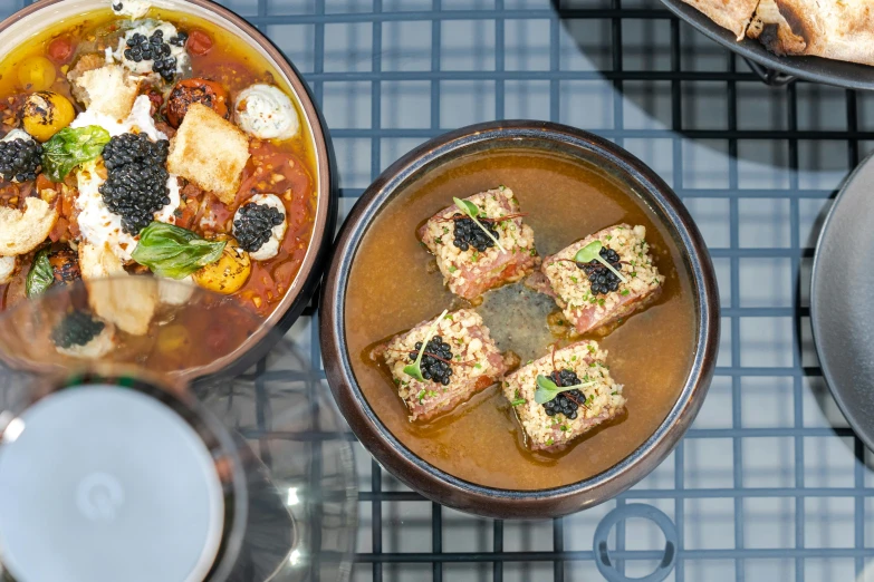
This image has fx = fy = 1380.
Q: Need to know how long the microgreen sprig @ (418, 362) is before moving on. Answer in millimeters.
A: 37mm.
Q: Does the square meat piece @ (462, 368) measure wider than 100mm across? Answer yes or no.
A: No.
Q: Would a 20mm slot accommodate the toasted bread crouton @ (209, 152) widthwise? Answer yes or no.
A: No.
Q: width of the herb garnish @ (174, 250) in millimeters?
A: 26mm.
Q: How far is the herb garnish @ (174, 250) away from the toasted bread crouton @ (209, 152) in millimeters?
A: 54mm.
